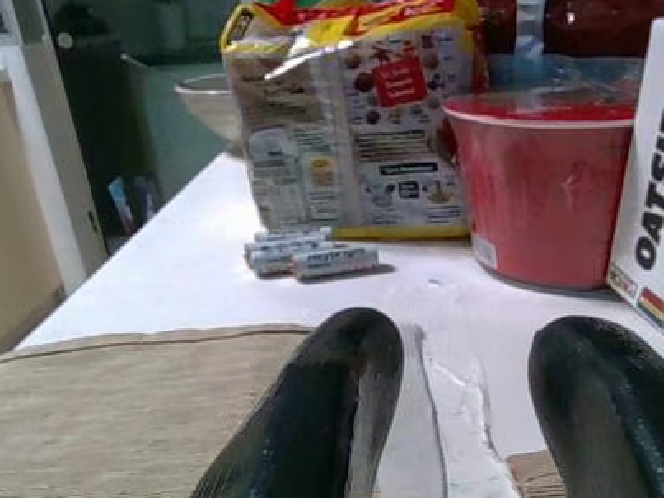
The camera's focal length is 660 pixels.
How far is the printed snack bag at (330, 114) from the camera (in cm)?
39.9
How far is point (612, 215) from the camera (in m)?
0.306
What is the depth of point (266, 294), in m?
0.353
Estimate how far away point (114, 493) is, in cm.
20.9
